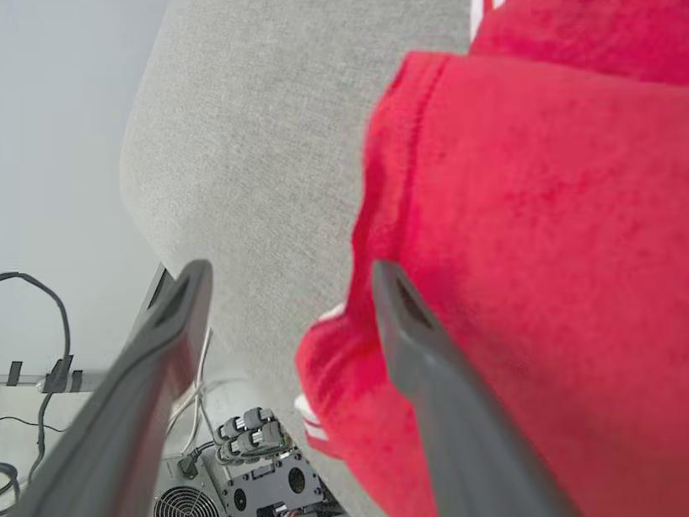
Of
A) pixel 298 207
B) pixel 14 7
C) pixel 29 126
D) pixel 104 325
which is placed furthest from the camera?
pixel 104 325

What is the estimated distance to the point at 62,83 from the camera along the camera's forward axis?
0.568 m

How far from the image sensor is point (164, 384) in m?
0.072

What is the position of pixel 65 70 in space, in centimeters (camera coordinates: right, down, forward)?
(-41.8, -28.4, 55.9)

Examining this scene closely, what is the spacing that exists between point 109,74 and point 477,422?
708 mm

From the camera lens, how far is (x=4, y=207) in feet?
2.121

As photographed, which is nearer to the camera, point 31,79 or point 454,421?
point 454,421

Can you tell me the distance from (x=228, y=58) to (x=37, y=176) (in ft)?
1.865

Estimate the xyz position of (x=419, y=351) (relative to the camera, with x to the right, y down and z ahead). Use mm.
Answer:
(13, 17, 79)

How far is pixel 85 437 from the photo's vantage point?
0.058 metres

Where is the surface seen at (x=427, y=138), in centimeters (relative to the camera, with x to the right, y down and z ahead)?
(2.6, -3.9, 14.0)

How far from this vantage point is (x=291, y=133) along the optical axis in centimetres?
21.7

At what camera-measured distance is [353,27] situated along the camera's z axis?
19.7 cm

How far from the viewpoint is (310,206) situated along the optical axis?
201 millimetres

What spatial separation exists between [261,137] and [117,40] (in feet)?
1.639

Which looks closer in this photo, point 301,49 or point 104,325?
point 301,49

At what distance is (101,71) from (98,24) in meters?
0.065

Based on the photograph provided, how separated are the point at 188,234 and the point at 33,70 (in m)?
0.512

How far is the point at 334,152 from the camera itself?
194 millimetres

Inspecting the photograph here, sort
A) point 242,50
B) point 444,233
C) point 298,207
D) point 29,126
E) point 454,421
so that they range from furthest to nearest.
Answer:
point 29,126
point 242,50
point 298,207
point 444,233
point 454,421

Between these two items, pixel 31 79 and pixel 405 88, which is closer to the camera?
pixel 405 88

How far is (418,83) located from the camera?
141mm

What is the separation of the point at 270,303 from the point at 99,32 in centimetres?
57.9
